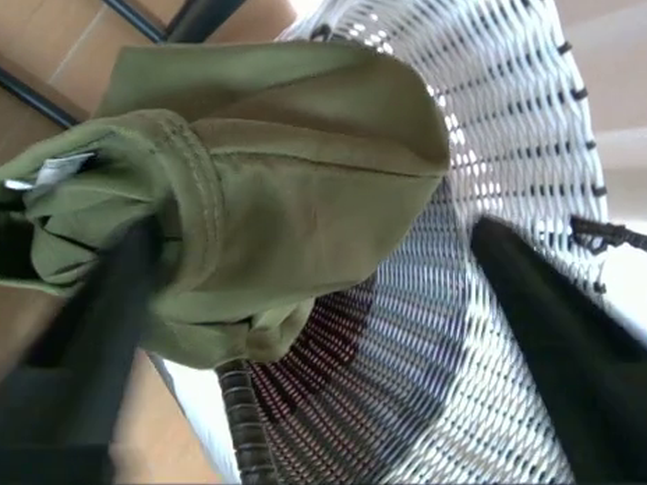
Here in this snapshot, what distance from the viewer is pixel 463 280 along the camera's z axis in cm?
47.6

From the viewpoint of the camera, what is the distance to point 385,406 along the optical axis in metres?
0.513

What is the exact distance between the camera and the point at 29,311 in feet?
1.722

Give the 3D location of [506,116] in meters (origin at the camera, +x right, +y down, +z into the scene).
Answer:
(0.142, -0.097, 0.358)

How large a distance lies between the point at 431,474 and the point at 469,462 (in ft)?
0.126

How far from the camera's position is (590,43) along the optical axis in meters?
0.528

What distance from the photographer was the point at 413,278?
533mm

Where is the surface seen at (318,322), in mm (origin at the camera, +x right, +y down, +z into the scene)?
(-6, 115, 637)

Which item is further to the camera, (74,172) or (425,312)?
(425,312)

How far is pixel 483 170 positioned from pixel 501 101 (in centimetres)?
7.1

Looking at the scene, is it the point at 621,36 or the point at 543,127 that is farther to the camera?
the point at 621,36

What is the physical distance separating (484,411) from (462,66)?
31.6 centimetres

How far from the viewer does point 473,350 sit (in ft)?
1.544

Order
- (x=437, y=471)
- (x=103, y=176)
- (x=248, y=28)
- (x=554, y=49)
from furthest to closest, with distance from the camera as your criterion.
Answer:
(x=248, y=28) > (x=437, y=471) > (x=554, y=49) > (x=103, y=176)

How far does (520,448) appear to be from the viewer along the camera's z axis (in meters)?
0.401

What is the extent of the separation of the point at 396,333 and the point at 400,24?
0.347 metres

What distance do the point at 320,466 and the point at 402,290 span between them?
0.222 metres

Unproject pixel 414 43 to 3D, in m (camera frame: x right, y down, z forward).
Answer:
(0.072, -0.157, 0.361)

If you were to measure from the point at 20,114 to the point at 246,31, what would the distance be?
0.310 metres

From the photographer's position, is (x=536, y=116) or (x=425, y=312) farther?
(x=425, y=312)

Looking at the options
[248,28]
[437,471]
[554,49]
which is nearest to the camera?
[554,49]

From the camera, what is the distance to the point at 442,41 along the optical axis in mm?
346

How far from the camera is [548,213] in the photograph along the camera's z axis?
37.8 cm
